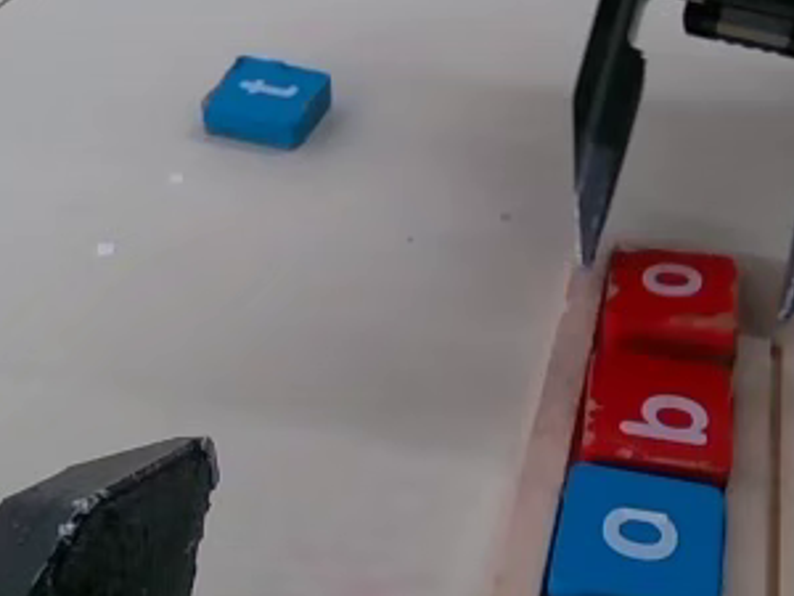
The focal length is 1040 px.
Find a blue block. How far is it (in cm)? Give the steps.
Pixel: (641, 541)
Opposite edges: (557, 535), (721, 564)
Size in the image = √((721 - 557)² + (564 - 535)²) = 167 px
True size ≈ 3.1 cm
Distance = focal length × true size / size in the image = 1040 × 3.1 / 167 = 19.3 cm
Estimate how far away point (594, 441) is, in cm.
21.4
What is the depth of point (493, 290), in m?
0.266
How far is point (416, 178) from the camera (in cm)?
29.9
